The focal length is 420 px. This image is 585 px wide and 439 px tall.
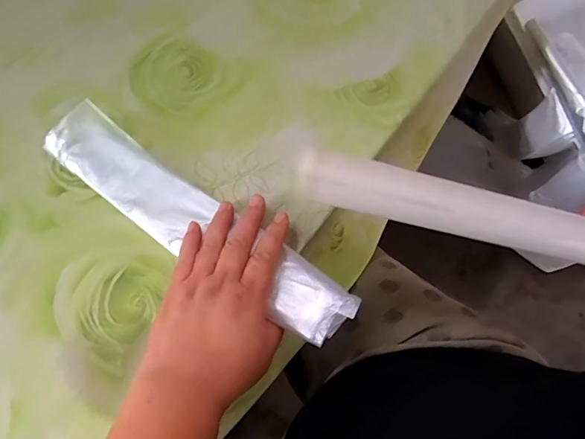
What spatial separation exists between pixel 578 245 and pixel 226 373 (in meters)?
0.303

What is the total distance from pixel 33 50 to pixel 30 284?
10.10 inches

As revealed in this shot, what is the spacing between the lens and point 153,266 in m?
0.373

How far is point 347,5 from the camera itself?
49.2 cm

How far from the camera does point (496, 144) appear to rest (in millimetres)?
871

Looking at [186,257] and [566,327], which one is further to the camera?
[566,327]

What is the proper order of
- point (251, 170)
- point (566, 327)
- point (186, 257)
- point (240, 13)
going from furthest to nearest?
point (566, 327) > point (240, 13) > point (251, 170) > point (186, 257)

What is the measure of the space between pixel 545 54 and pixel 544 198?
0.253 metres

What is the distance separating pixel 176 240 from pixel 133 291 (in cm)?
5.7

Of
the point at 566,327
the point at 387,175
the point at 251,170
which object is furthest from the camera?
the point at 566,327

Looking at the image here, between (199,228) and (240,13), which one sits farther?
(240,13)

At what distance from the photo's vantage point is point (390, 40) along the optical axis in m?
0.474

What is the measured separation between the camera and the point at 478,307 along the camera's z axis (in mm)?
1022

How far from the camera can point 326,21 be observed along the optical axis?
486mm

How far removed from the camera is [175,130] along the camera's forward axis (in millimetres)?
425

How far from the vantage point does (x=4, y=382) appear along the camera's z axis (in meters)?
0.335

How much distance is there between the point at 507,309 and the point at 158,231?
926 millimetres

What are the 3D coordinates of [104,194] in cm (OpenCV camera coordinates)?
(-17.2, -2.3, 38.4)

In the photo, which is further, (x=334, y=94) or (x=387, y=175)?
(x=334, y=94)

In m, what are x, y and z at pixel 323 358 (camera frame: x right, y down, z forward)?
(0.035, 0.156, 0.471)

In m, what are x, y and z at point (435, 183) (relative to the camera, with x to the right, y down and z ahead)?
(0.106, -0.027, 0.312)

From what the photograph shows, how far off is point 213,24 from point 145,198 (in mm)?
217

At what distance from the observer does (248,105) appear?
435 mm
